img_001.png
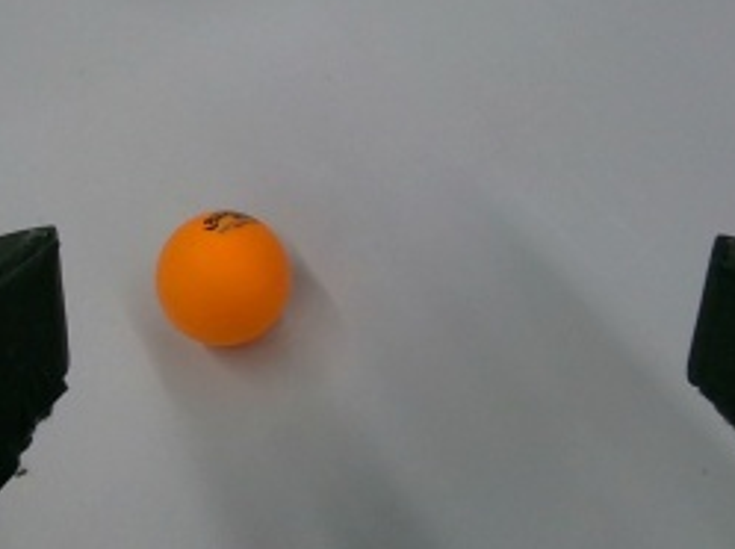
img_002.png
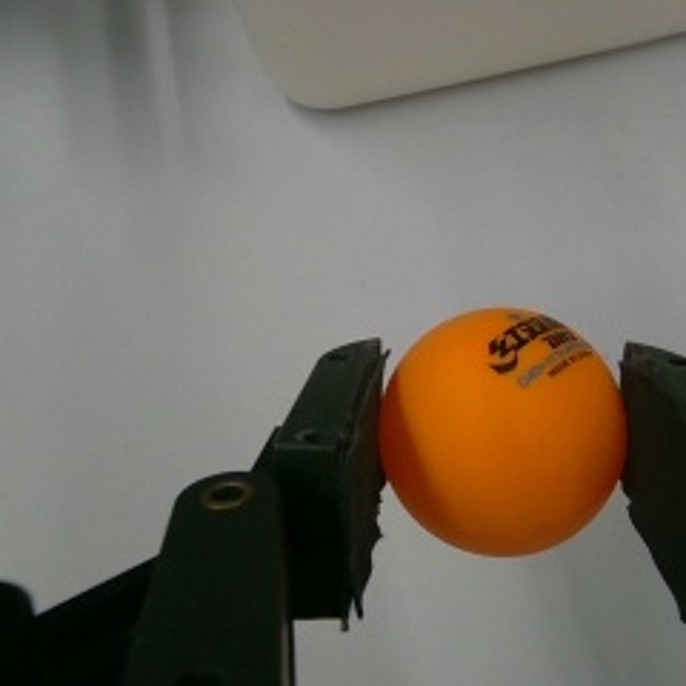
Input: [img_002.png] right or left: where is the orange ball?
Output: Right.
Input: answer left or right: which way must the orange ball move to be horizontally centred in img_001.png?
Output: Right.
